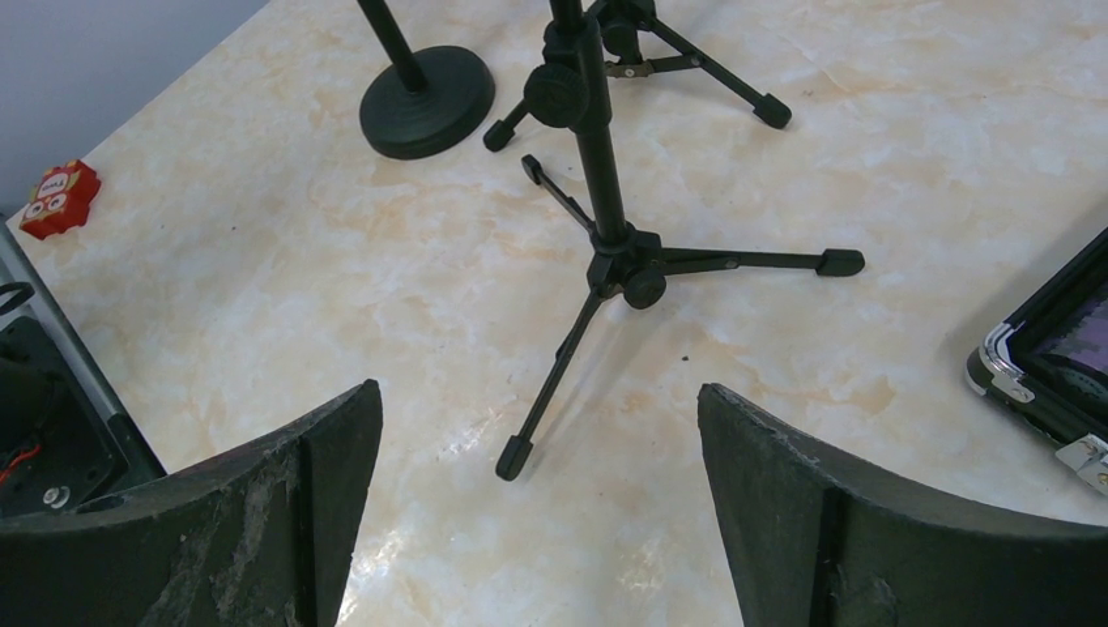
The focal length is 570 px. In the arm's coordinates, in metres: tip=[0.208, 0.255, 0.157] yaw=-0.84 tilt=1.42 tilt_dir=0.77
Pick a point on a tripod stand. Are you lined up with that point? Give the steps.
Tripod stand: pixel (633, 264)
Spot straight below the gripper: (620, 514)
Error right in the image: about 0.020 m
Error up in the image: about 0.107 m
Image right, in the arm's axes = (cos(yaw), sin(yaw)) = (cos(-0.84), sin(-0.84)) = (0.667, -0.745)
Image up, in the arm's axes = (-sin(yaw), cos(yaw)) = (0.745, 0.667)
Move = error right * image right + error up * image up = 0.020 * (0.667, -0.745) + 0.107 * (0.745, 0.667) = (0.093, 0.056) m
Target = tip + move = (0.208, 0.255) + (0.093, 0.056) = (0.301, 0.311) m
Length of the move = sqrt(0.093^2 + 0.056^2) = 0.109 m
Lined up (within 0.02 m)? 0.109 >= 0.02, so no
